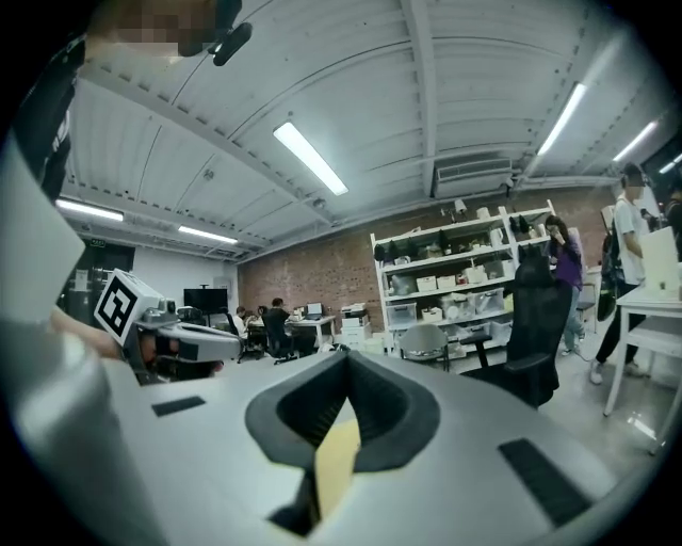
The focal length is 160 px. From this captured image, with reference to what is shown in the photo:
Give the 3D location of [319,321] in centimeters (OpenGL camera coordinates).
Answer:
(-51.1, -90.8, -279.1)

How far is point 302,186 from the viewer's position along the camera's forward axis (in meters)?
2.404

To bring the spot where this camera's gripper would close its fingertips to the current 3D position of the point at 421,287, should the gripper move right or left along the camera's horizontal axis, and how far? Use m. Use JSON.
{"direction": "right", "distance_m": 1.043}

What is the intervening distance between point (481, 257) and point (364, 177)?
91.32 inches

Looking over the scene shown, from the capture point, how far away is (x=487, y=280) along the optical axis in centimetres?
179.3

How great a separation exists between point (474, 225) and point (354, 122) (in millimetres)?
2141

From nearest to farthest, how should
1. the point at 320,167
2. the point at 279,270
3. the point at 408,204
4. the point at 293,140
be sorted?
the point at 293,140, the point at 320,167, the point at 408,204, the point at 279,270

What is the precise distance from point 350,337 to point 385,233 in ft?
6.732

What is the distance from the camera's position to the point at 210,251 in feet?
11.465

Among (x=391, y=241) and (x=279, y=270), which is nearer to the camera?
(x=391, y=241)

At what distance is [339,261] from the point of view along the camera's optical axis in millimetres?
3379

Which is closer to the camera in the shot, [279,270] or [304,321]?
[304,321]

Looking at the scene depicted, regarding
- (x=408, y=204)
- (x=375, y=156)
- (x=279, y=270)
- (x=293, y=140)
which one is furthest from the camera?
(x=279, y=270)

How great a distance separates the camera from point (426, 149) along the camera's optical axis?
167.7cm

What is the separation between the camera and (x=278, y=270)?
400.7 centimetres

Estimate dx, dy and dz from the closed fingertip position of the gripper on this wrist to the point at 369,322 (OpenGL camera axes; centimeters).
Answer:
(40.6, -89.7, -276.2)

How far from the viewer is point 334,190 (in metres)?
2.030

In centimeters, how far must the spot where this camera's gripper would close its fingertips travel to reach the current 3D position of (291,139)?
170.9

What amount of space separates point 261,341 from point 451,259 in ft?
13.013

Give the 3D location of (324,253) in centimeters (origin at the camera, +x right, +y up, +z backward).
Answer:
(-51.6, 39.9, -354.4)

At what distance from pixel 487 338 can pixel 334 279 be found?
281.4 centimetres

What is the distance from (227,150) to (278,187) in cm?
86.3

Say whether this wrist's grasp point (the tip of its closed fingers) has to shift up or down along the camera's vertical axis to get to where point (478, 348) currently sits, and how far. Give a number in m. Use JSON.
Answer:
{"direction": "down", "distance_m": 0.505}

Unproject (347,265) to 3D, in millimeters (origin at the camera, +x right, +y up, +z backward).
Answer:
(8, 126, -3294)

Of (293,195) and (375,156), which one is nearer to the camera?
(375,156)

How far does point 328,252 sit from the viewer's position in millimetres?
3501

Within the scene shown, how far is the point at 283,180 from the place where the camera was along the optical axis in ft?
7.055
